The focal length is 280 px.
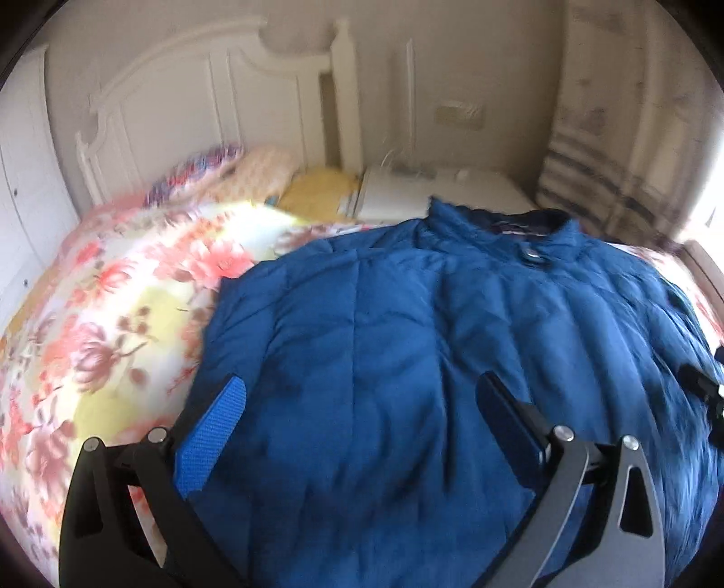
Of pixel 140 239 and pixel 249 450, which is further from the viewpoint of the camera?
pixel 140 239

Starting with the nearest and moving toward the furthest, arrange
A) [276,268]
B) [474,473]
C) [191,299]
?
[474,473], [276,268], [191,299]

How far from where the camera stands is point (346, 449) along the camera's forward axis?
0.115m

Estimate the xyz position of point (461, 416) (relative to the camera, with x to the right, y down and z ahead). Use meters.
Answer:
(0.049, 0.056, 0.121)

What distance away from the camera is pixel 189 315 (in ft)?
0.749

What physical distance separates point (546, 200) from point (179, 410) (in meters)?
0.945

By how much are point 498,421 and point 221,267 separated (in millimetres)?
285

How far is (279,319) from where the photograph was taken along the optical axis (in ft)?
0.520

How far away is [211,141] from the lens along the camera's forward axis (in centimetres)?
83.2

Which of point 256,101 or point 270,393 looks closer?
point 270,393

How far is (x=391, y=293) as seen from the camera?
16.1cm

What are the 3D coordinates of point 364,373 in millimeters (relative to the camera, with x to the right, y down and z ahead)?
(1, 36, 134)

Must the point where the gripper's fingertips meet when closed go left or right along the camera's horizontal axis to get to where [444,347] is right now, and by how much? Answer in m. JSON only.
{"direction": "right", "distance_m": 0.045}

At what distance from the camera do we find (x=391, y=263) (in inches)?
6.94

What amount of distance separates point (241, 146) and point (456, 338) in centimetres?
95.9

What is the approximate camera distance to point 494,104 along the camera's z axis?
713 mm

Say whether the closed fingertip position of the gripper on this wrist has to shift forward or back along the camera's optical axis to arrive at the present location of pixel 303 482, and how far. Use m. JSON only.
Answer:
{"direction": "back", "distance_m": 0.024}

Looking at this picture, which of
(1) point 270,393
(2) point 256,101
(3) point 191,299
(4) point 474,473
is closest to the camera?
(4) point 474,473

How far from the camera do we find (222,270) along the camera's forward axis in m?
0.273

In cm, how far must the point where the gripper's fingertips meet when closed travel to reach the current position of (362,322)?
2.9

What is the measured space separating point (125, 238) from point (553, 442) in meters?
0.425

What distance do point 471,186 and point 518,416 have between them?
0.851 meters

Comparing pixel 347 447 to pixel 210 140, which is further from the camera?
pixel 210 140

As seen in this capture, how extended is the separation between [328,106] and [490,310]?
0.912 meters

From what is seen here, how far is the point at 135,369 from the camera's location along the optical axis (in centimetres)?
17.4

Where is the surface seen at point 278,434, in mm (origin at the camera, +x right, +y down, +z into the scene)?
(-40, 64, 119)

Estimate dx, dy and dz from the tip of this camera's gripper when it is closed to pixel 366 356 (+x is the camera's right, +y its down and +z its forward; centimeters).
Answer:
(0.3, -0.7, 0.8)
